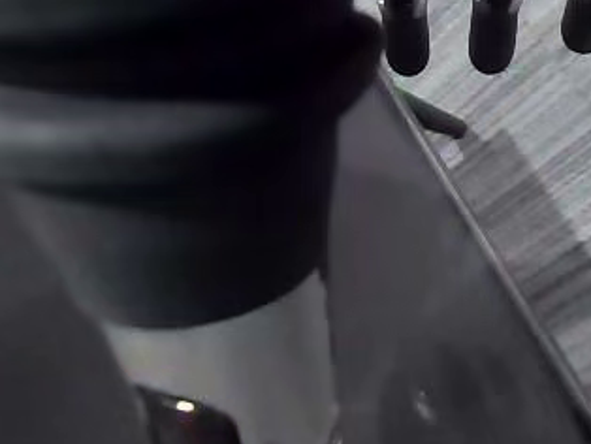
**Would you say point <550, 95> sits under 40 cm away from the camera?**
No.

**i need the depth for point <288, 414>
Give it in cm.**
I'd estimate 12.7 cm.

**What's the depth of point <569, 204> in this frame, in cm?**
Estimated at 62.4 cm.

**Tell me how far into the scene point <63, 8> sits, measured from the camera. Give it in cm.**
Its depth is about 7.1 cm.

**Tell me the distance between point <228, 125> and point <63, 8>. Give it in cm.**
They're about 2.4 cm apart.

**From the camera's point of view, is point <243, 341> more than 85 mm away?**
Yes.

